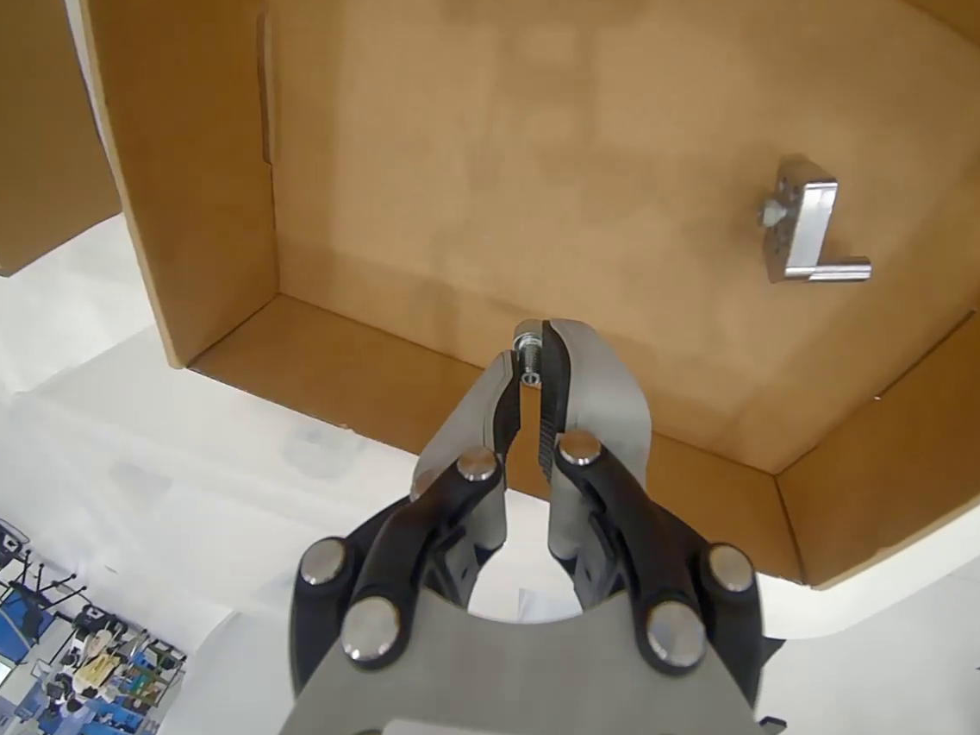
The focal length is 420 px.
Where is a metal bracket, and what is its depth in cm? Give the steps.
Location: (808, 235)
Edge pixels: (806, 159), (820, 282)
Apparent span = sqrt((820 - 806)^2 + (282 - 159)^2) = 124 px
Actual span ≈ 4.4 cm
Depth = focal length * actual span / apparent span = 420 * 4.4 / 124 = 14.9 cm
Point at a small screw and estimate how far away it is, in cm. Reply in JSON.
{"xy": [530, 343], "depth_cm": 12.8}
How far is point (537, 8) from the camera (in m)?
0.131
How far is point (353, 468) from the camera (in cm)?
17.2
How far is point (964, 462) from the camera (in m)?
0.151
